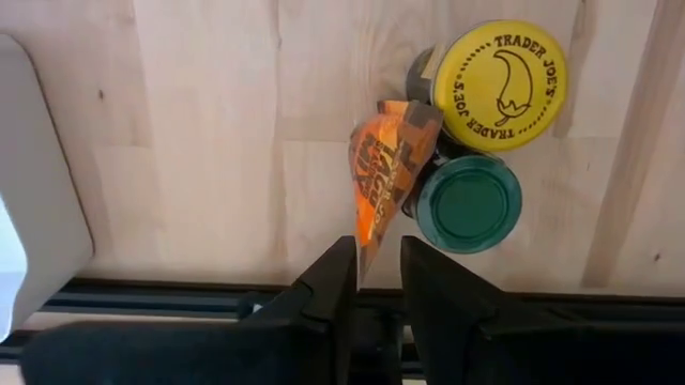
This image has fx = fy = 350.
- Which way does the brown-orange pointed packet have to go in the picture to reach the yellow-lidded jar near (501, 82)? Up or down?
A: up
B: down
- A
- Which side of the image would the yellow-lidded jar near (501, 82) move toward on its way to the brown-orange pointed packet, the left or the right?
A: left
B: right
- A
- Is it left or right that the green-lidded jar near (468, 203) needs to move in order to be horizontally centred in the image?
A: right
B: left
- B
- Which direction in the image, down or up, should the yellow-lidded jar near (501, 82) be moved toward the green-lidded jar near (468, 203)?
A: down
B: up
- A
